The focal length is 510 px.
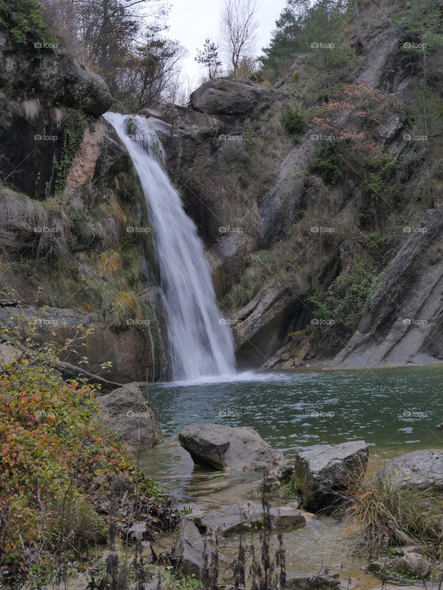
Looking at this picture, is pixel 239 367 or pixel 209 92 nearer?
pixel 239 367

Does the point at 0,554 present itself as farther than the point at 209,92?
No

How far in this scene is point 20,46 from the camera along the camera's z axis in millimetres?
14688

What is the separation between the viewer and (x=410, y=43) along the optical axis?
22422 millimetres

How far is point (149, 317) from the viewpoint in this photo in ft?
51.7

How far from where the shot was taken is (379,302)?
17812 mm

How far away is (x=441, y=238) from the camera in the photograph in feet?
59.2

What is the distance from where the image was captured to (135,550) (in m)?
2.35

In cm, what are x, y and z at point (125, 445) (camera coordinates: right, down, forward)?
(-99, 155, 520)

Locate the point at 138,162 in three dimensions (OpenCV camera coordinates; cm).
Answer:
(-302, -482, 1841)

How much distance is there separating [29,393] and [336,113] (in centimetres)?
2094

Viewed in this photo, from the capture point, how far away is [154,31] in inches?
1051

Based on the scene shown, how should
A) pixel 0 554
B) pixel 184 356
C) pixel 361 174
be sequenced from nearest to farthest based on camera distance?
1. pixel 0 554
2. pixel 184 356
3. pixel 361 174

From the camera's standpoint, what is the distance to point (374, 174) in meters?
21.6

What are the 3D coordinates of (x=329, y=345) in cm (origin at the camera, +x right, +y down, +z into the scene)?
(401, 186, 1878)

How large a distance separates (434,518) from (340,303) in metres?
15.4

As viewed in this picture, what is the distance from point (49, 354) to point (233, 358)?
1310 centimetres

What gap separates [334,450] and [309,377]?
9.99 meters

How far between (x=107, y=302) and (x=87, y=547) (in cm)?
1101

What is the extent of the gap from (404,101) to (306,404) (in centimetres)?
1712

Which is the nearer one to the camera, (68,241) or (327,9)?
(68,241)

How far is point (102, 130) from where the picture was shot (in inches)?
668

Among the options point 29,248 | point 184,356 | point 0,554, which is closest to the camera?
point 0,554
